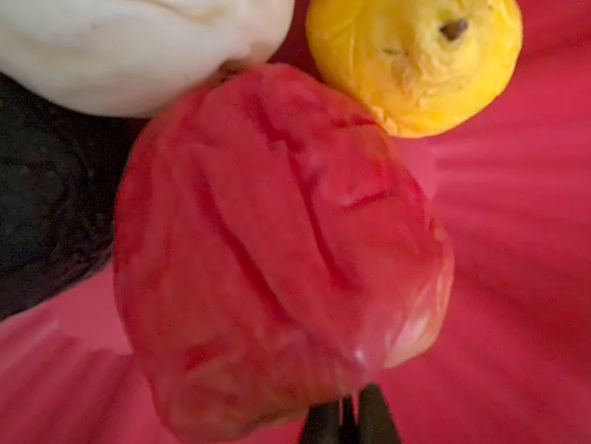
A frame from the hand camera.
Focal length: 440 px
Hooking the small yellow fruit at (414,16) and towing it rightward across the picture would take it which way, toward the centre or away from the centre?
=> away from the centre
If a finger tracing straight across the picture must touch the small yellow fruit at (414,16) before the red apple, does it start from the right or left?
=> right
